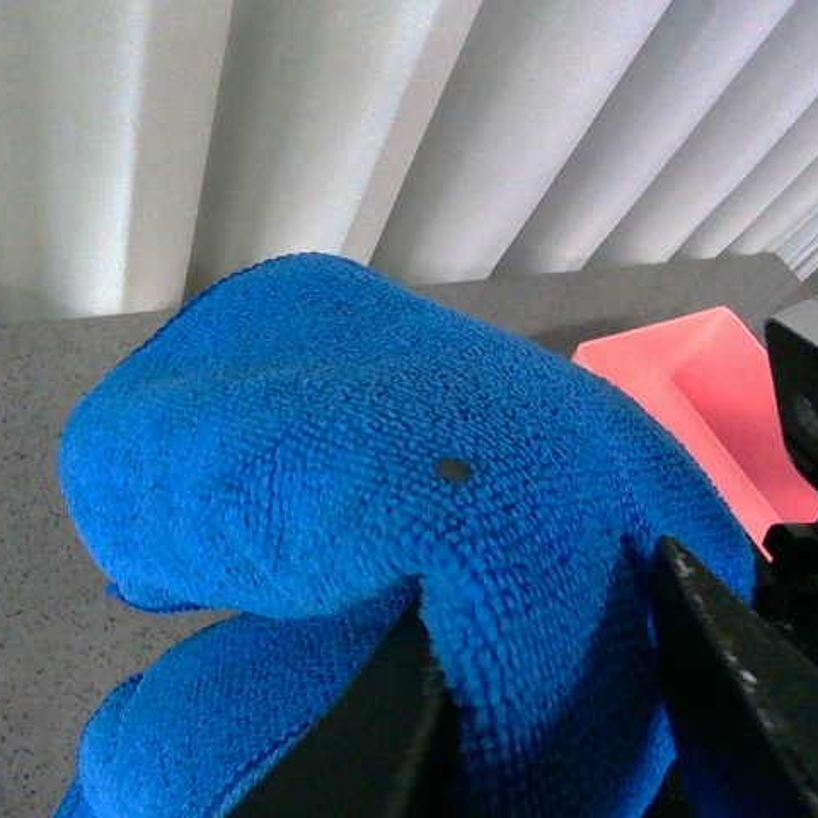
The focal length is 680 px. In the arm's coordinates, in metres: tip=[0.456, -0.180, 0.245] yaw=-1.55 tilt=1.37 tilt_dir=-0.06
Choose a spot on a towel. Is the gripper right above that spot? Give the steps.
Towel: at (324, 443)
Going straight down, the gripper lands at: (557, 562)
Offset right in the image ~ -0.038 m
Offset up in the image ~ 0.000 m
Image right, in the arm's axes = (cos(yaw), sin(yaw)) = (cos(-1.55), sin(-1.55)) = (0.021, -1.000)
Image up, in the arm's axes = (-sin(yaw), cos(yaw)) = (1.000, 0.021)
Move = offset right * image right + offset up * image up = -0.038 * (0.021, -1.000) + 0.000 * (1.000, 0.021) = (-0.001, 0.038) m
Target = tip + move = (0.456, -0.180) + (-0.001, 0.038) = (0.455, -0.142) m
Length of the move = sqrt((-0.001)**2 + 0.038**2) = 0.038 m
Lined up (within 0.02 m)? 0.038 >= 0.02, so no
